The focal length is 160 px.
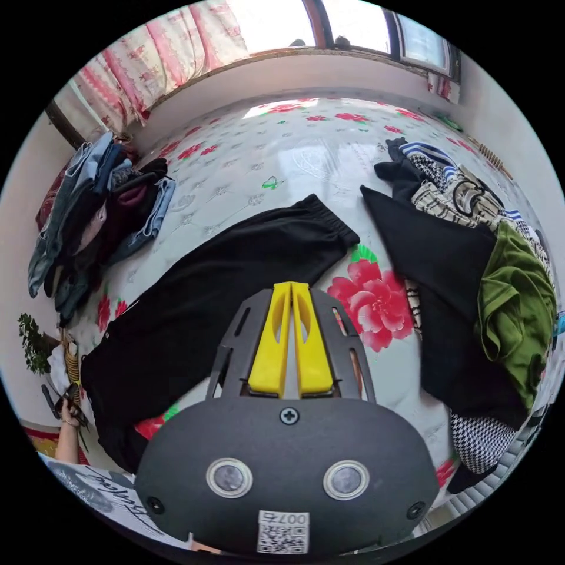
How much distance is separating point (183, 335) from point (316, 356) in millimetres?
221

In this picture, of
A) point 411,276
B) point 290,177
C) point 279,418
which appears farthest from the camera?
point 290,177

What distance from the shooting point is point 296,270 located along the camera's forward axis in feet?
0.671

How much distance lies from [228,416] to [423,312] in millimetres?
234

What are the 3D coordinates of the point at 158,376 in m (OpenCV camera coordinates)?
(-0.220, 0.156, 0.215)

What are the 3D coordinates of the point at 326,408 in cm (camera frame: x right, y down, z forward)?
(1.3, 3.5, 4.0)

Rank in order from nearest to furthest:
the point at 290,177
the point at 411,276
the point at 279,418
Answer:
the point at 279,418 → the point at 411,276 → the point at 290,177

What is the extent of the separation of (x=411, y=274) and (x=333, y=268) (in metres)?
0.109

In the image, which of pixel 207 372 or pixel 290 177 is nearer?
pixel 207 372

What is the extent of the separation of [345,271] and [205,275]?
0.201m

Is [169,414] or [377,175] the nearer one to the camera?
[169,414]

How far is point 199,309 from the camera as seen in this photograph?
0.706 ft

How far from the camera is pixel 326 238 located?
20.3 centimetres

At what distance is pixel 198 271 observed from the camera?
0.737 ft

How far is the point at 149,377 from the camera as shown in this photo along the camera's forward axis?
216 millimetres

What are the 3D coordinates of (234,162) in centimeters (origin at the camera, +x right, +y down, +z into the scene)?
(-13.6, -34.7, 37.0)

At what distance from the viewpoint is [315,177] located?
29.4 cm

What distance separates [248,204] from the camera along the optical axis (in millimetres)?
297

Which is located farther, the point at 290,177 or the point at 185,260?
the point at 290,177

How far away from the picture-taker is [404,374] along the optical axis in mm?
165

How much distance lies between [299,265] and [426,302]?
6.95 inches

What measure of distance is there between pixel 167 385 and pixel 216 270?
0.214 m

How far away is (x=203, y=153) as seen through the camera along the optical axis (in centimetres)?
44.5
